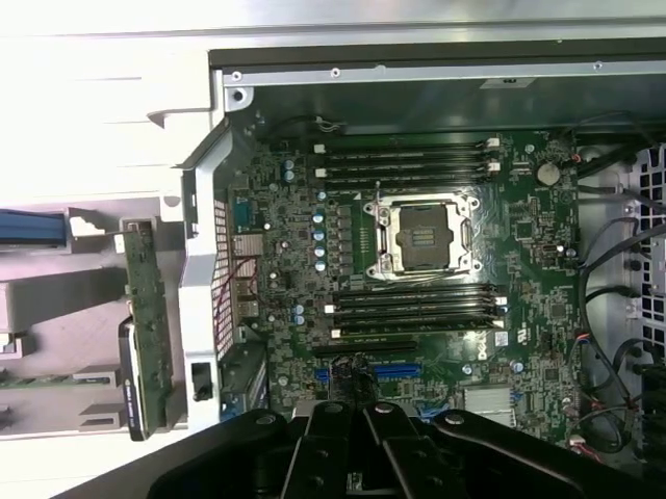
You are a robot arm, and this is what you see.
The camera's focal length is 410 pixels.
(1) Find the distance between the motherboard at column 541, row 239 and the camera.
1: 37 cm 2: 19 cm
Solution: 1
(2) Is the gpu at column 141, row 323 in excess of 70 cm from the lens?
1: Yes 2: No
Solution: 2
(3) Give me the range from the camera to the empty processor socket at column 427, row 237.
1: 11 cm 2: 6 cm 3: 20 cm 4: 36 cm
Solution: 4
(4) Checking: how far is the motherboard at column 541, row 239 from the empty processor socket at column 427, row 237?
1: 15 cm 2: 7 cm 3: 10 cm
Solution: 3
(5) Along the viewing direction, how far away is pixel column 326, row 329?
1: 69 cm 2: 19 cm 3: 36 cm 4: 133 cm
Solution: 3
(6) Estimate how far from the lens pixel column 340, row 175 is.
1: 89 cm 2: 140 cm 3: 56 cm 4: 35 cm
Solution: 4
